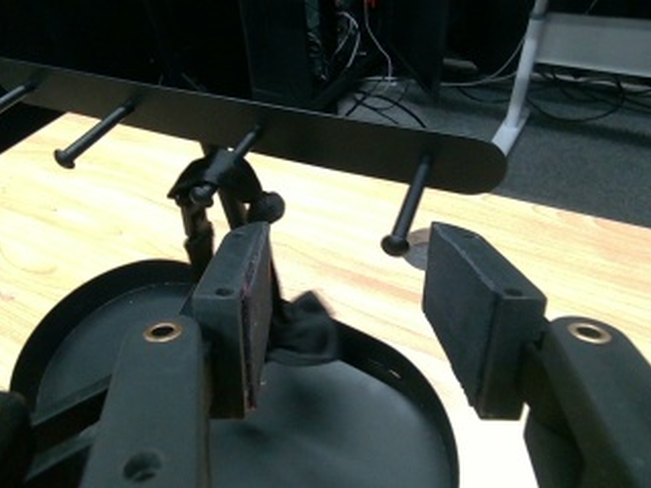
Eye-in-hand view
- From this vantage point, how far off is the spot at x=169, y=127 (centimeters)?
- 19.3 cm
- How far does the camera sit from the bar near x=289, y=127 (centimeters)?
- 16.5 cm
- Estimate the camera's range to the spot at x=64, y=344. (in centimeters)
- 33.1 cm
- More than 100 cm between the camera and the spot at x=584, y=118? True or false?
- true
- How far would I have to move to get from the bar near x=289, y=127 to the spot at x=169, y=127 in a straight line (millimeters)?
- 62 mm
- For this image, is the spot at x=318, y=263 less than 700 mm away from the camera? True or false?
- true
